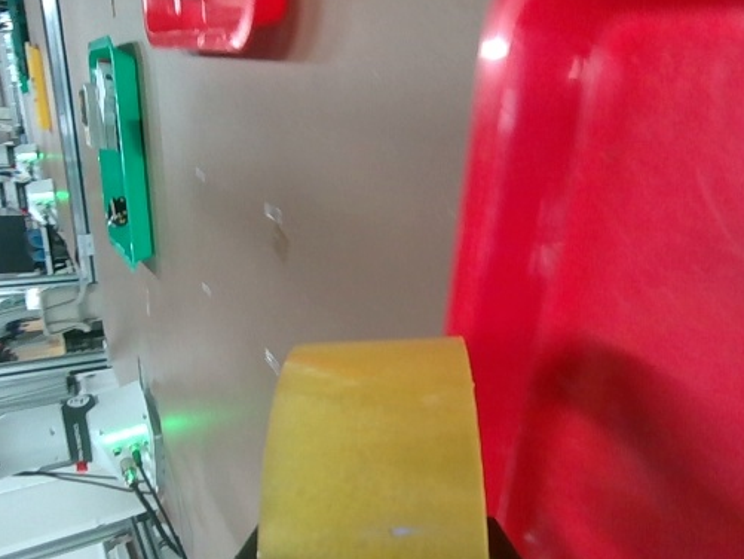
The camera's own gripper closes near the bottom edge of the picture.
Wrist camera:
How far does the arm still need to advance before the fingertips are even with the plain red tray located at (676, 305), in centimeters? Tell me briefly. About 2.3 centimeters.
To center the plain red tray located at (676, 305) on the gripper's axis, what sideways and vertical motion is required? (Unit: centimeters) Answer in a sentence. To line the gripper up with the plain red tray located at (676, 305) in its own frame, it should move 8.9 centimeters right and 6.5 centimeters up.
